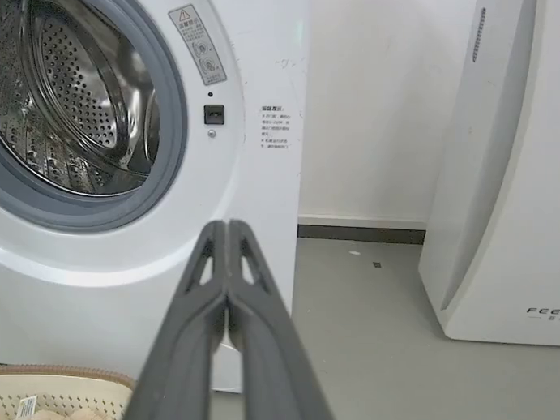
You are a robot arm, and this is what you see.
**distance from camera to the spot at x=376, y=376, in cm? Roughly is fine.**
Close to 73 centimetres.

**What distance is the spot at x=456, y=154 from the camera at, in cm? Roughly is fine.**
It's about 76 centimetres away.

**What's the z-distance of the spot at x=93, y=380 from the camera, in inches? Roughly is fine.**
Roughly 20 inches.

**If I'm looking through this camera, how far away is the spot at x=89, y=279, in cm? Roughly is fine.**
That's 54 centimetres.

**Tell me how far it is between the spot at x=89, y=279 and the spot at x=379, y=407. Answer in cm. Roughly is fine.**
50 centimetres or so.

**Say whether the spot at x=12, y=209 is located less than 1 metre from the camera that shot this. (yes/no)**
yes

